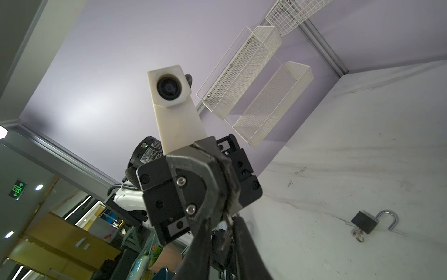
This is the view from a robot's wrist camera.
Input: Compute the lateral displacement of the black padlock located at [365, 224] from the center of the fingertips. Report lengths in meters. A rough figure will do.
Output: 0.29m right
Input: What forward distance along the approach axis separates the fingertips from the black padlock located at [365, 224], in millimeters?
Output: 141mm
